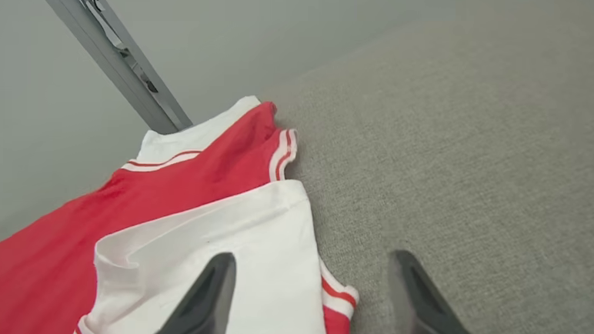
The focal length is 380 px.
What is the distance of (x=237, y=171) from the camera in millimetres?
264

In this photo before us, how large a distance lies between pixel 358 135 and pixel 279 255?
0.347ft

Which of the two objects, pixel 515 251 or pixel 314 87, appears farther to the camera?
pixel 314 87

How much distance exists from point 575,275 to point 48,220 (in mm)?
387

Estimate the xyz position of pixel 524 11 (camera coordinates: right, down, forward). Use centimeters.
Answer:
(17.3, -11.7, 30.2)

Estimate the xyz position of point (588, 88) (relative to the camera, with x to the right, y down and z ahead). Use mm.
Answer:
(156, -42, 205)

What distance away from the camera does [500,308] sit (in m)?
0.135

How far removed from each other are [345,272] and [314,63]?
1.793 ft

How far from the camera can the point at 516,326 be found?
128mm

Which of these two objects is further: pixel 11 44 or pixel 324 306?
pixel 11 44

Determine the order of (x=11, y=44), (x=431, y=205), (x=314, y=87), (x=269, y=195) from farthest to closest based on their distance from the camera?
(x=11, y=44), (x=314, y=87), (x=269, y=195), (x=431, y=205)

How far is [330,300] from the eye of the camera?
15.9cm

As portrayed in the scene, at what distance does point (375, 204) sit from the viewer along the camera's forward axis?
20.0 centimetres

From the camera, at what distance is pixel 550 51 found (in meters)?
0.245

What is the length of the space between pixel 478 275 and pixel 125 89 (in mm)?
663

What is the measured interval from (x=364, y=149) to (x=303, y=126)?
0.232 feet

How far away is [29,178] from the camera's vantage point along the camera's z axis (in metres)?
0.744

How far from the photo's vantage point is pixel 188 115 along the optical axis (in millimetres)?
718

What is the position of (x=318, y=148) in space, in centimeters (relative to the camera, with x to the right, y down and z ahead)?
(1.4, -1.2, 26.3)

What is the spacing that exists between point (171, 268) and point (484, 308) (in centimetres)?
15.9

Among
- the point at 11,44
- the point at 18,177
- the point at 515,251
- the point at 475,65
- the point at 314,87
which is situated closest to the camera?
the point at 515,251

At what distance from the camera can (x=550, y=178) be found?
0.554ft

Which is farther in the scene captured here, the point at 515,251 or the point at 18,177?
the point at 18,177
